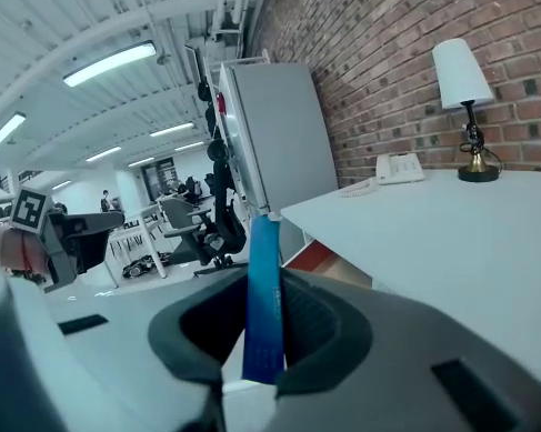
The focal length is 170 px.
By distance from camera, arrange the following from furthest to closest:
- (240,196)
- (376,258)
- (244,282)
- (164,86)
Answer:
(164,86) → (240,196) → (376,258) → (244,282)

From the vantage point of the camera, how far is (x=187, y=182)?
3700 millimetres

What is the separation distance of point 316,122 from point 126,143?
439.5 centimetres

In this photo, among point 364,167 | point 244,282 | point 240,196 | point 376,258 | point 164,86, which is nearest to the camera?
point 244,282

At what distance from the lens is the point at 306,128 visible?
0.87 meters

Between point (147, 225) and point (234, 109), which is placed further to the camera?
point (147, 225)

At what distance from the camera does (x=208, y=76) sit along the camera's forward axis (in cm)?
105.1

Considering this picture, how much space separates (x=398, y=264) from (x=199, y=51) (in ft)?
8.69

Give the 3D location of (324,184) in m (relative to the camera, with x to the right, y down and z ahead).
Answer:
(0.333, -0.183, 0.984)

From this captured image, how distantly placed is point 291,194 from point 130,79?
308.4 cm

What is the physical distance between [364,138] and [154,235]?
3814 mm

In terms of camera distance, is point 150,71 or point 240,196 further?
point 150,71

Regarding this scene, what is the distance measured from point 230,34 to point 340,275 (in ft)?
8.04

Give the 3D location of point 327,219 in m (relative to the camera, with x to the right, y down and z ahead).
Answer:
(0.140, 0.010, 0.409)

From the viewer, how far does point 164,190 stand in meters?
3.63

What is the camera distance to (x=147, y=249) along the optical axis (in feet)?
8.41

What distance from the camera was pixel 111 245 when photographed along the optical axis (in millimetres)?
2549

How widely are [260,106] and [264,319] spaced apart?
3.064 feet

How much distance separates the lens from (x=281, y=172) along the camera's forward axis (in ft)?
2.91

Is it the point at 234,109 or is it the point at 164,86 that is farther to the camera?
the point at 164,86

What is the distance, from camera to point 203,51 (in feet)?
4.61

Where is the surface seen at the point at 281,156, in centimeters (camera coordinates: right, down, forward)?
(6.2, -32.3, 86.5)

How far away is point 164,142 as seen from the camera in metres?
3.24
